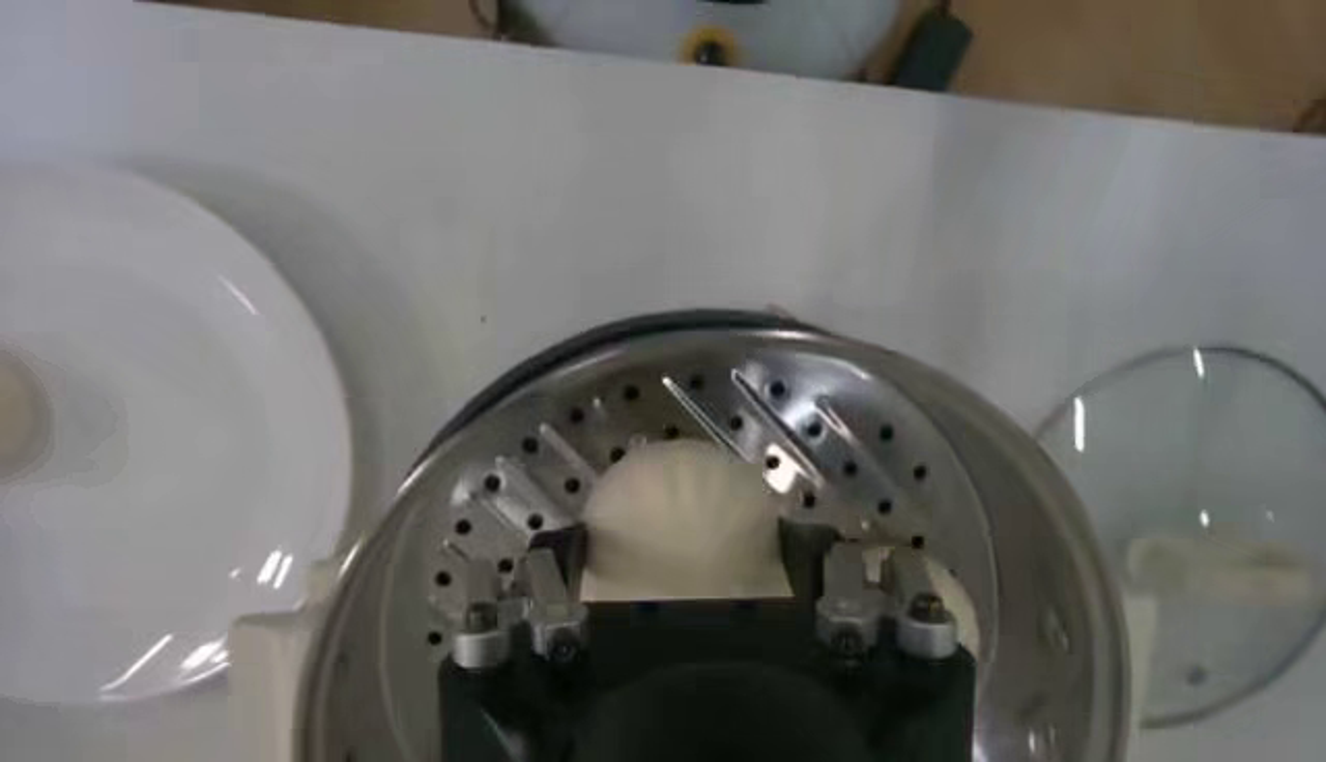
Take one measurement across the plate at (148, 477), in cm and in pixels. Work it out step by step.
True size ≈ 29.7 cm
Edges: (176, 195), (176, 690)
Size in pixels = 690 − 195 = 495 px
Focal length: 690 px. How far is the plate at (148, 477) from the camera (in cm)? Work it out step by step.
Depth = focal length × true size / size in pixels = 690 × 29.7 / 495 = 41.4 cm
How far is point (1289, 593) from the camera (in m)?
0.422
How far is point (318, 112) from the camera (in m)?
0.389
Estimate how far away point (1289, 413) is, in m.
0.492
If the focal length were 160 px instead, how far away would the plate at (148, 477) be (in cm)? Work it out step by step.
Depth = focal length × true size / size in pixels = 160 × 29.7 / 495 = 9.6 cm
